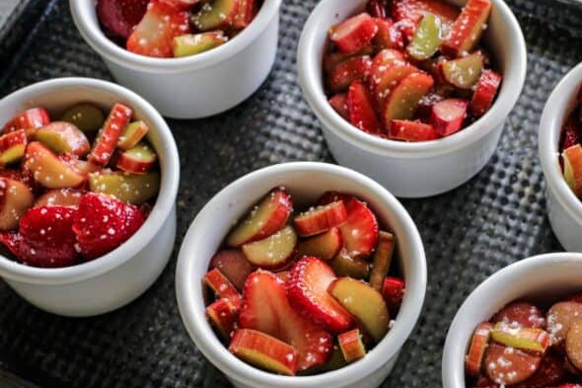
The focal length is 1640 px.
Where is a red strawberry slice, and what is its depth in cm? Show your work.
Pixel: (282, 319)
Edges: (247, 283), (327, 361)
Span in pixels = sqrt((327 - 247)^2 + (361 - 283)^2) = 112 px
Actual span: about 3.9 cm
Distance = focal length * actual span / span in pixels = 1640 * 3.9 / 112 = 57.1 cm
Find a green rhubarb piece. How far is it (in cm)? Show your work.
Pixel: (126, 186)
Edges: (89, 183), (158, 188)
Span in pixels = sqrt((158 - 89)^2 + (188 - 183)^2) = 69 px
Actual span: about 2.6 cm
Distance = focal length * actual span / span in pixels = 1640 * 2.6 / 69 = 61.8 cm
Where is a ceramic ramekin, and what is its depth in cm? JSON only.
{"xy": [303, 194], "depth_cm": 61.0}
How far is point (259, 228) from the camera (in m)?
0.595
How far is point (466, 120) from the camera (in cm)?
61.9
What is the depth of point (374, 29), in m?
0.630
